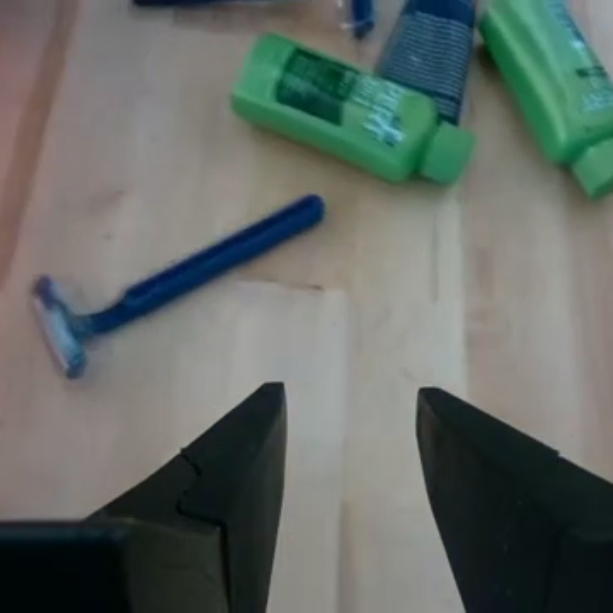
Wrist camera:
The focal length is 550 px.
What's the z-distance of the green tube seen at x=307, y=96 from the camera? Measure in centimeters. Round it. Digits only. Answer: 22
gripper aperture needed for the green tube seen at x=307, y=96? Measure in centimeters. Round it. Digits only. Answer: 3
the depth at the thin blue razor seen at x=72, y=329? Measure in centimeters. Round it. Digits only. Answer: 19
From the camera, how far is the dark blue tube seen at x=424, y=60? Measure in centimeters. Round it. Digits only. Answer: 24
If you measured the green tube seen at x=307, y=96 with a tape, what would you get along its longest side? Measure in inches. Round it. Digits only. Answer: 4
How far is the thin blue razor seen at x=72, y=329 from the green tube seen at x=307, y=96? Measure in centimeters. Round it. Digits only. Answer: 13
